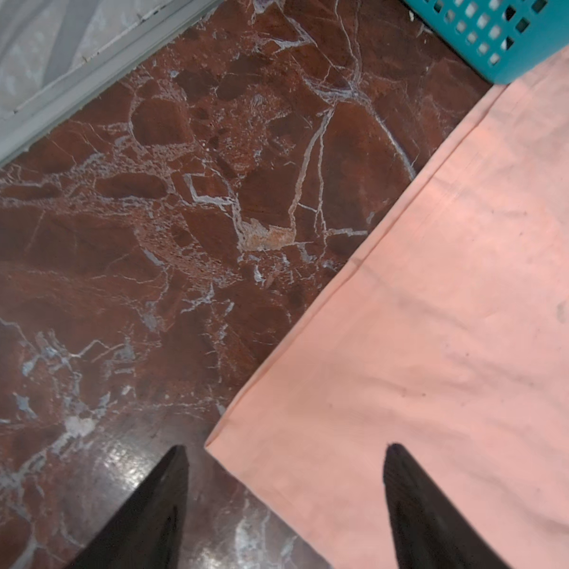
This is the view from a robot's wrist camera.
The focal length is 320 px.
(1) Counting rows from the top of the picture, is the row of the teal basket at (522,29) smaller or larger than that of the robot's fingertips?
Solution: smaller
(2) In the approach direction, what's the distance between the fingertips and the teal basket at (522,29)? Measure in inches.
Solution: 7 inches
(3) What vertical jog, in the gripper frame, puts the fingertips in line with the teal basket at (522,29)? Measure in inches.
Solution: 5 inches up
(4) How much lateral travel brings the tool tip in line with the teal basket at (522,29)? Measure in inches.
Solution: 6 inches right
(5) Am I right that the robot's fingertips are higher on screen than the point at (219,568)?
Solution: yes
